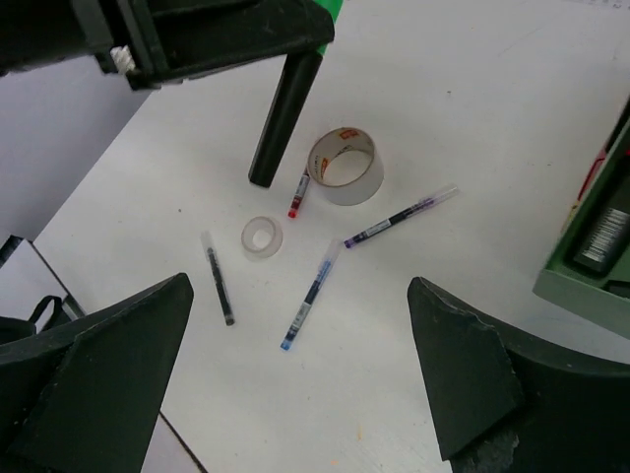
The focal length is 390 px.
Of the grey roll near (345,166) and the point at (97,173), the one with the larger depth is the point at (97,173).
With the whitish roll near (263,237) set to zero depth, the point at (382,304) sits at -0.09 metres.
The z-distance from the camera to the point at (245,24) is 0.17 metres.
